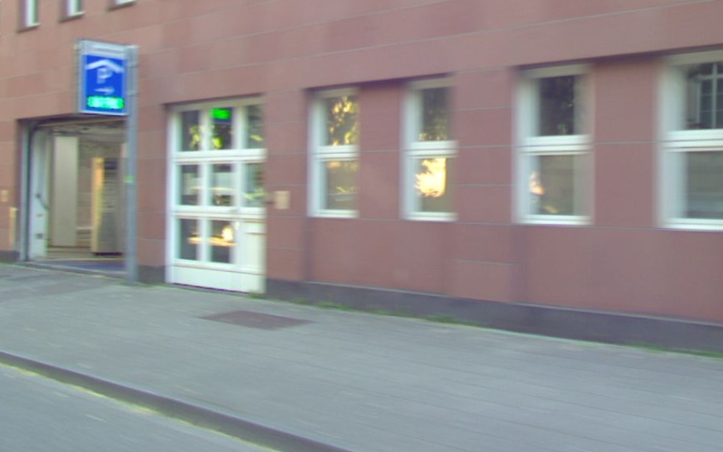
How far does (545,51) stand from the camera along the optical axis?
7.82 m

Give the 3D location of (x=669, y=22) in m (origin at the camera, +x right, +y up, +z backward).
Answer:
(2.62, 1.68, -7.00)

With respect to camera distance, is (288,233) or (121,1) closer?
(288,233)

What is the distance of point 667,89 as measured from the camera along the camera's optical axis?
7.17 m

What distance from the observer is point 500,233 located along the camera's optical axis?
8.27 meters

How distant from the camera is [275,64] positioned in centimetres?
1051

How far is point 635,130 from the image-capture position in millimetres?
7348

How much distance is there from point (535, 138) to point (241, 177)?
455cm

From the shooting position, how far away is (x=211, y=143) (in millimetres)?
11873

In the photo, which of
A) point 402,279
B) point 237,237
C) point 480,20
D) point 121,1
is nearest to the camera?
point 480,20

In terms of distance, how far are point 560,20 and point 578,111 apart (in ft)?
5.48

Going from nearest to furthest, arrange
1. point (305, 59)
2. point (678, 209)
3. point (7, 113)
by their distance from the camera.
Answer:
point (678, 209)
point (305, 59)
point (7, 113)

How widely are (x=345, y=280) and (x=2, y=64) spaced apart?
9211 millimetres

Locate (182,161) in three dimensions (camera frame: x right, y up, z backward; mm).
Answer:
(-2510, 885, -12231)

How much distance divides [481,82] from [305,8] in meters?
2.80

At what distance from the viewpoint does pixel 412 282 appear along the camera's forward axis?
921 centimetres

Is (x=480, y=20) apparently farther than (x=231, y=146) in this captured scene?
No

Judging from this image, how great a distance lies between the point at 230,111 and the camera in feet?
44.2

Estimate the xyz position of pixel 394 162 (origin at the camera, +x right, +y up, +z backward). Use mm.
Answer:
(372, 682, -9361)

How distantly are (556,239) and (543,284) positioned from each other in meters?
0.45

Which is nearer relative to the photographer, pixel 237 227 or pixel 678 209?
pixel 678 209

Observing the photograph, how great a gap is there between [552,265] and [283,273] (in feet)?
12.2

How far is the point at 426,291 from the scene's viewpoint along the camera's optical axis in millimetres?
9105
